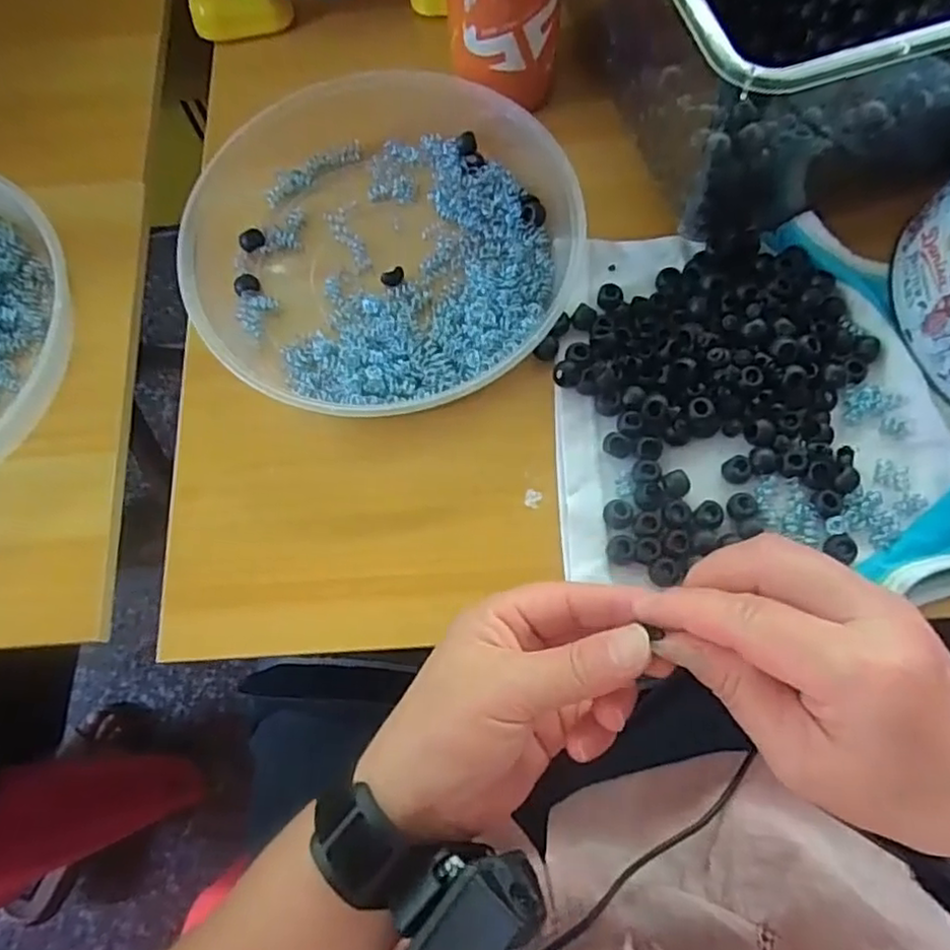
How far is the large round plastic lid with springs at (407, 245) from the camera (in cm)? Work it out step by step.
Edge pixels: (178, 242), (586, 242)
True size ≈ 24.8 cm
Size in the image = 586 − 178 = 408 px
Focal length ≈ 660 px
Depth = focal length × true size ÷ size in the image = 660 × 24.8 ÷ 408 = 40.1 cm
